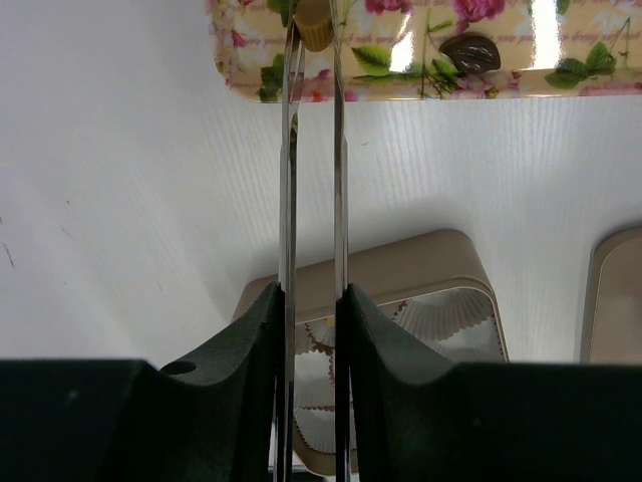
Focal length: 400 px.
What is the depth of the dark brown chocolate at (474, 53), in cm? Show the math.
Physical size ≈ 2.8 cm
Endpoints: (443, 53), (499, 53)
Size in pixels = 499 - 443 = 56 px
Distance = focal length × physical size / size in pixels = 400 × 2.8 / 56 = 20.0 cm
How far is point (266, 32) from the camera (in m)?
0.212
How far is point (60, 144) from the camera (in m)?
0.260
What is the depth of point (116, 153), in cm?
26.0
